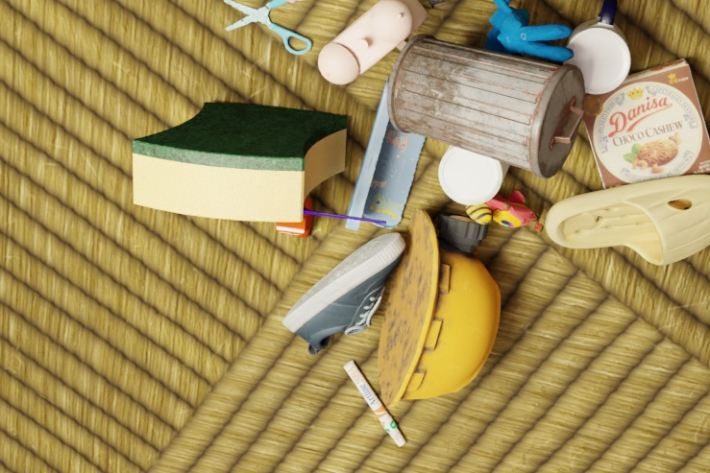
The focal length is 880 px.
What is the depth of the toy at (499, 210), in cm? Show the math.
Edges: (467, 214), (542, 224)
Real span across the line of sight ≈ 9.8 cm
Span in pixels = √((542 − 467)² + (224 − 214)²) = 76 px
Depth = focal length × real span ÷ span in pixels = 880 × 9.8 ÷ 76 = 113.5 cm
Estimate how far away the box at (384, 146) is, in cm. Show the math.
Edges: (389, 82), (350, 215)
Real span across the line of sight ≈ 18.3 cm
Span in pixels = √((389 − 350)² + (215 − 82)²) = 139 px
Depth = focal length × real span ÷ span in pixels = 880 × 18.3 ÷ 139 = 115.9 cm
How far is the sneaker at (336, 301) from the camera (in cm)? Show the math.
Edges: (293, 332), (403, 237)
Real span across the line of sight ≈ 19.8 cm
Span in pixels = √((403 − 293)² + (332 − 237)²) = 145 px
Depth = focal length × real span ÷ span in pixels = 880 × 19.8 ÷ 145 = 120.2 cm
